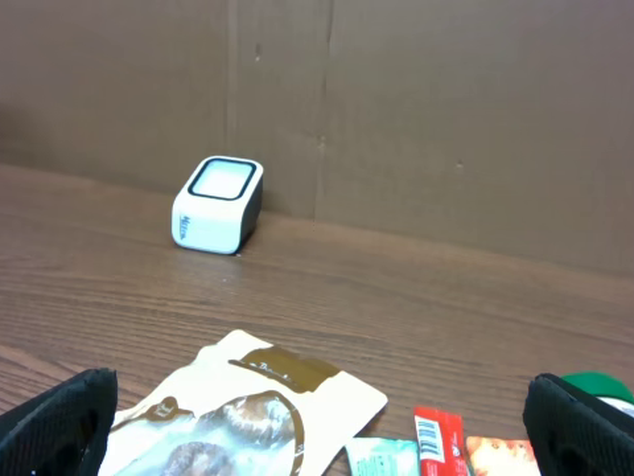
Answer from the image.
Estimate the distance from the camera to the surface at [431, 103]. Use a full sentence. The z-distance from the camera to the surface at [431, 103] is 0.544 m.
Of the surface at [279, 225] and the surface at [418, 28], which sits deeper in the scene? Use a full sentence. Of the surface at [279, 225] and the surface at [418, 28], the camera is farther from the surface at [279, 225].
camera to the surface at [45, 25] longer than camera to the surface at [552, 324]? yes
Say the depth of the surface at [404, 381]. Use a full sentence. Seen from the camera, the surface at [404, 381] lies at a depth of 0.355 m.
If you measured straight from the surface at [418, 28] to the surface at [279, 225] with a ruler, what would you get? Use a full sentence. The real-world distance between the surface at [418, 28] and the surface at [279, 225] is approximately 0.314 m.
What's the camera's distance to the surface at [366, 73]? Use a full sentence. The image puts the surface at [366, 73] at a depth of 0.553 m.
